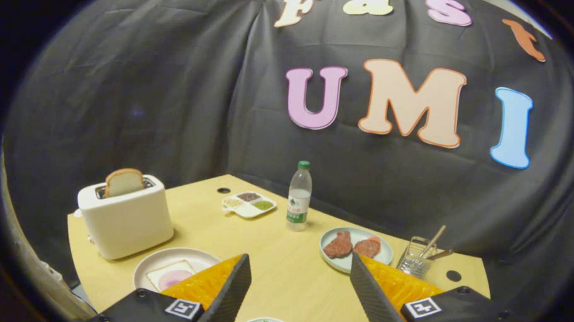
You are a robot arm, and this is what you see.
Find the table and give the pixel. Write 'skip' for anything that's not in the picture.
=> x=289, y=284
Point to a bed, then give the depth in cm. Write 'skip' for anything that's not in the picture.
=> skip
